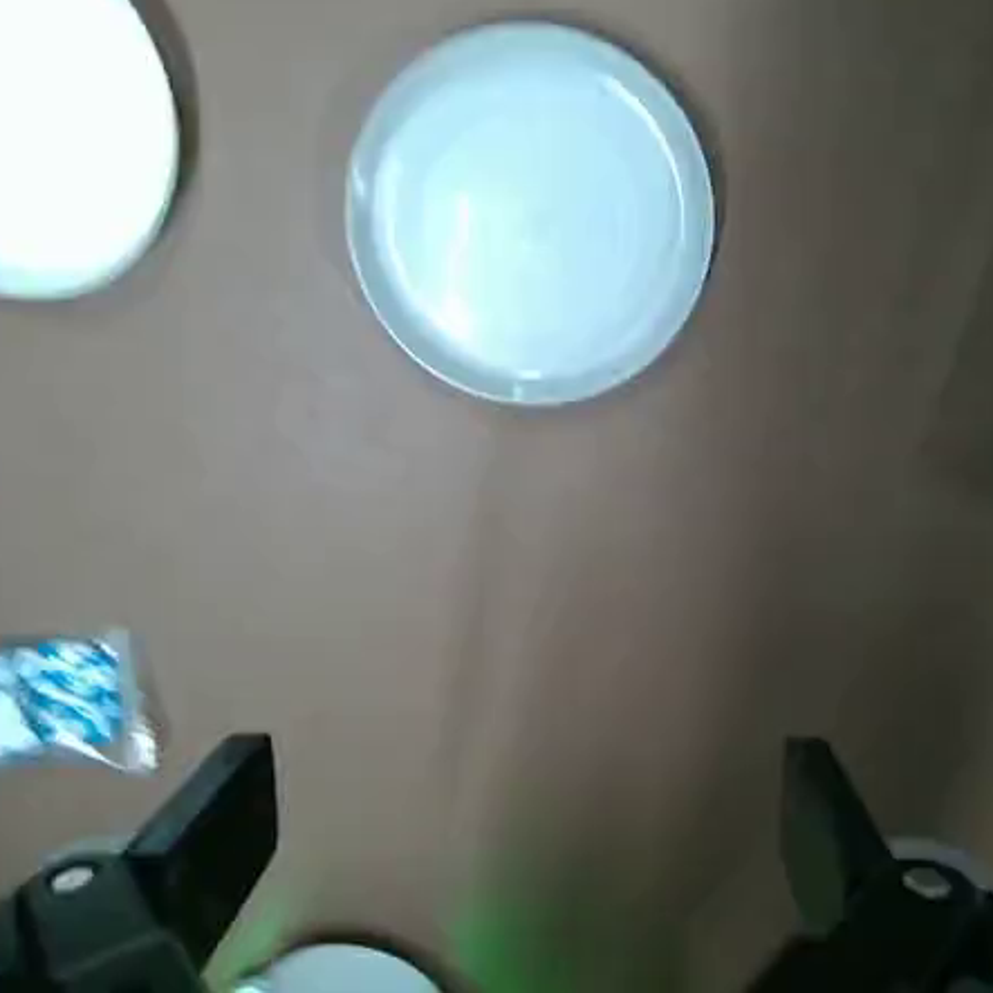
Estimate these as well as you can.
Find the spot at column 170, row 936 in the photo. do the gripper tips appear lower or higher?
Higher
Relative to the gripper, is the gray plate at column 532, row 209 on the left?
Yes
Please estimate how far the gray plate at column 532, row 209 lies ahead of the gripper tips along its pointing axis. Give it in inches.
~12.4 inches
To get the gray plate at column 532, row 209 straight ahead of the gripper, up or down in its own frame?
Up
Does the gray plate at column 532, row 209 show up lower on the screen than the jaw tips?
No
